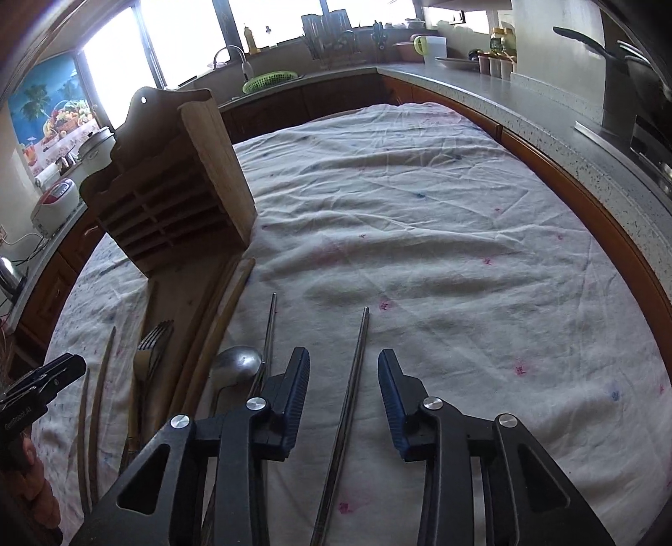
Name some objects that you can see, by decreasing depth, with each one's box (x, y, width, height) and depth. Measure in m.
1. green plastic basket: [242, 71, 56, 23], 0.930 m
2. wooden utensil rack: [80, 88, 176, 188], 0.162 m
3. metal spoon: [210, 346, 52, 69], 0.146 m
4. metal chopstick: [248, 292, 29, 107], 0.142 m

